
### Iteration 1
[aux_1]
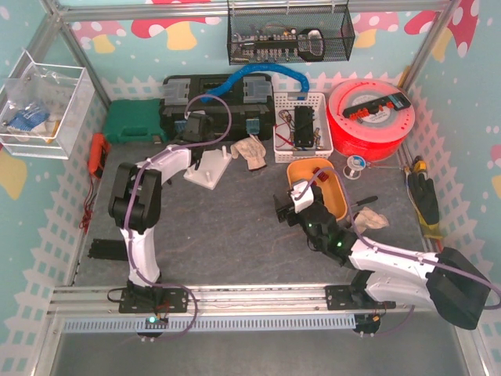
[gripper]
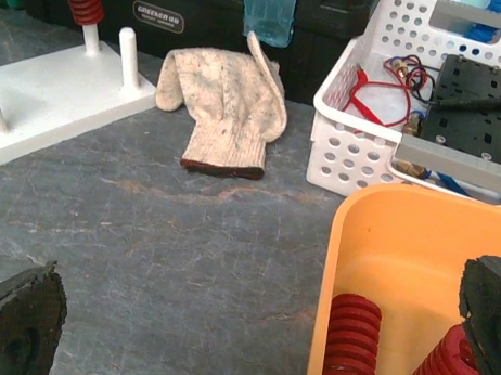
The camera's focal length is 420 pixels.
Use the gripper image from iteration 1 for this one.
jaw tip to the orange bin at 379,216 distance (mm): 194

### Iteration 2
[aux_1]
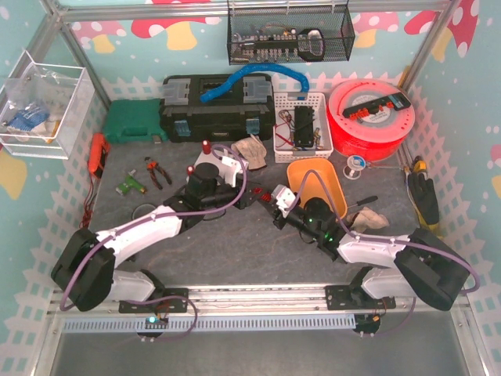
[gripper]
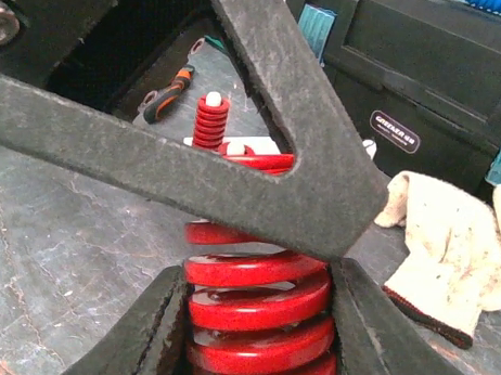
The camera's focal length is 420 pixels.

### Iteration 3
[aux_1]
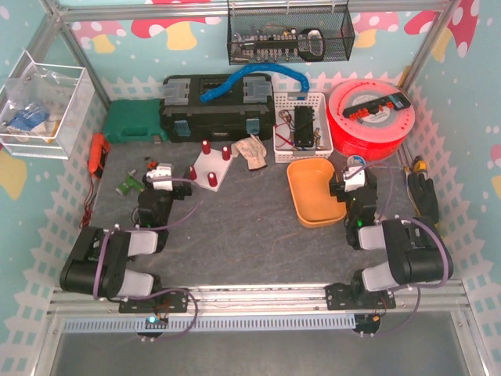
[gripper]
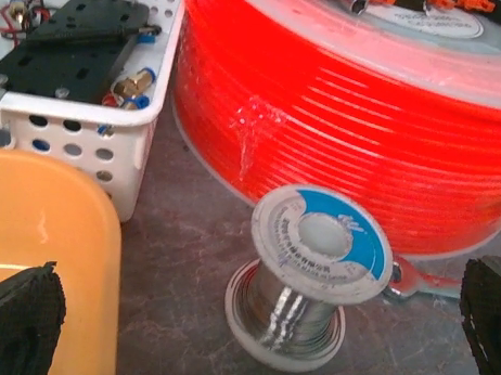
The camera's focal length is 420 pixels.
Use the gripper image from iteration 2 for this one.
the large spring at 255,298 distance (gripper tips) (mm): 16
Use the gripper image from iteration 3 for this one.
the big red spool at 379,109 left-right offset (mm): 62 to the right
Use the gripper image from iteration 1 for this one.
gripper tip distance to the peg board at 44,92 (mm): 343
